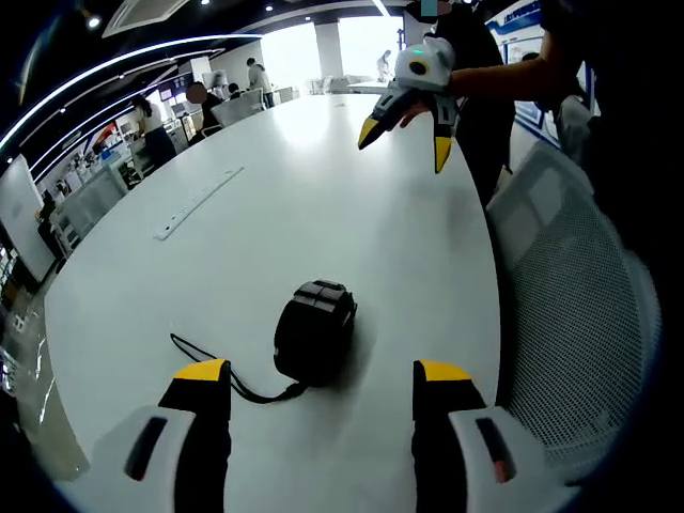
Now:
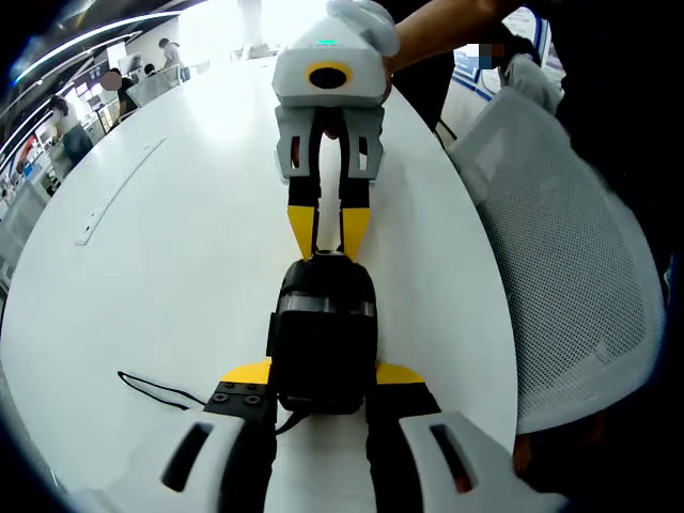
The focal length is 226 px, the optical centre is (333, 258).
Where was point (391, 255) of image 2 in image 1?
[399, 297]
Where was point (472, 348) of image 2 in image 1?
hidden
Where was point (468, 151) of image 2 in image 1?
[503, 207]
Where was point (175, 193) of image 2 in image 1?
[247, 219]
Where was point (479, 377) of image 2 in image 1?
hidden
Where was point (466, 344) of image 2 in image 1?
hidden
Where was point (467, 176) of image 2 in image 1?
[500, 233]
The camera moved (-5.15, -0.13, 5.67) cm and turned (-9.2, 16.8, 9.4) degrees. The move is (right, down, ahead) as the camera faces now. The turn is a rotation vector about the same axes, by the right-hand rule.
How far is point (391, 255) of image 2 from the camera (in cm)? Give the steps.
Same point in image 1: (399, 297)
Lens distortion: small
Corrected for the turn = (399, 297) rotated by (9.2, -16.8, -9.4) degrees = (333, 254)
Disparity in x = 333 - 391 = -58 px
Pixels from centre = 333 - 333 = 0 px
Depth = (focal length * move right - pixels from centre * move ahead) / disparity = (226 * (-5.15) - 0 * 5.67) / (-58) = (-1163.9 - 0) / (-58) = -1163.9 / (-58) = 20.1 cm
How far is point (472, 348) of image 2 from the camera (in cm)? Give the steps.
Same point in image 1: hidden, so can't triangulate
Depth: about 16.0 cm
